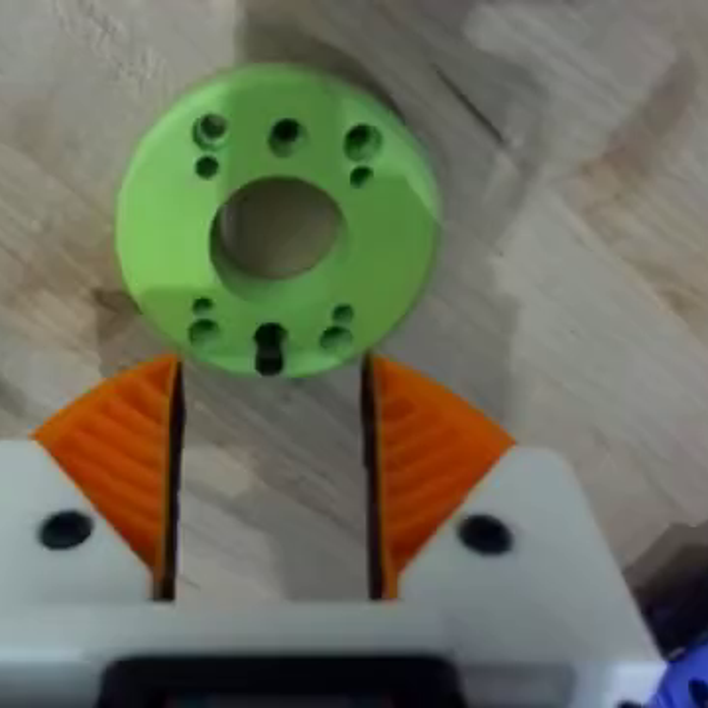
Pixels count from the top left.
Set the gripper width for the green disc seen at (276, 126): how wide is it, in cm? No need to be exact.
roughly 9 centimeters
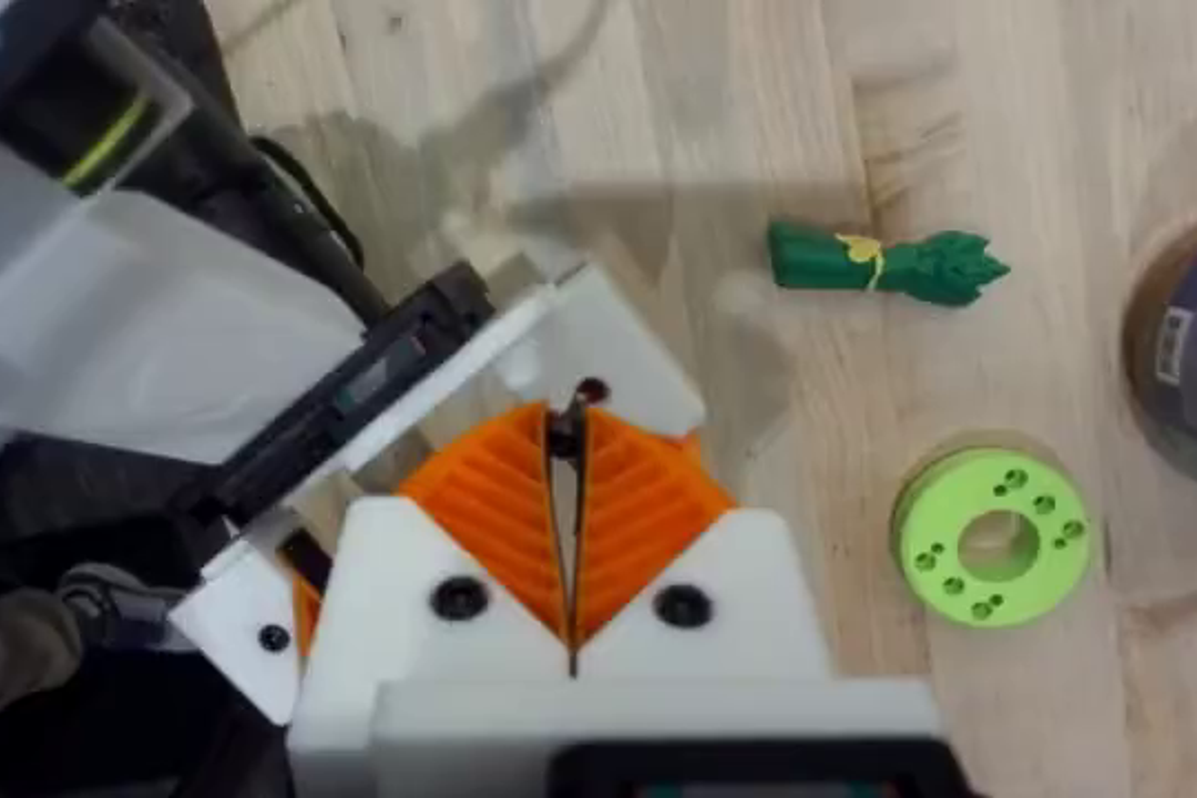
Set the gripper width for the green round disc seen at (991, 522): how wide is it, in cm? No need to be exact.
roughly 9 centimeters
